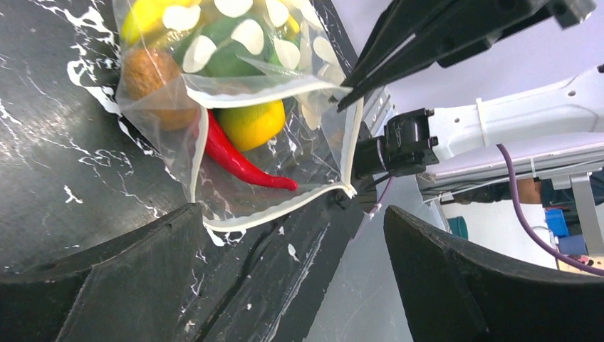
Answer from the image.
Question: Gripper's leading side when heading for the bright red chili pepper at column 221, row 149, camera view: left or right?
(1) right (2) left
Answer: 2

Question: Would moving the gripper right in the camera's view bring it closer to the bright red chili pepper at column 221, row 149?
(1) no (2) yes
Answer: 1

